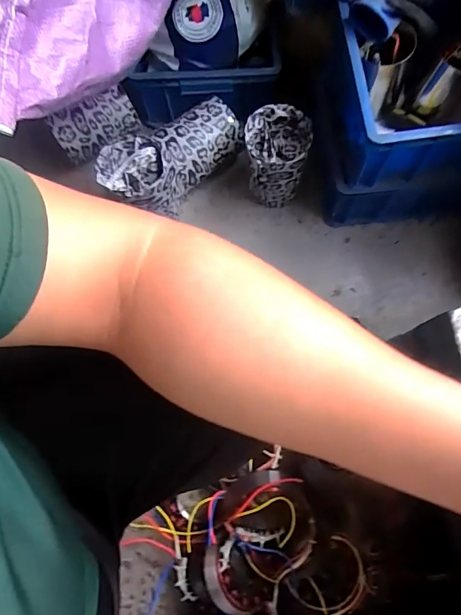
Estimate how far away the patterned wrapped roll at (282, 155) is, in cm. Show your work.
Opposite edges: (276, 103), (282, 206)
Actual size ≈ 20.2 cm
Size in pixels = √((282 − 276)² + (206 − 103)²) = 103 px
Focal length ≈ 410 px
Distance from the camera = focal length × actual size ÷ size in pixels = 410 × 20.2 ÷ 103 = 80.4 cm
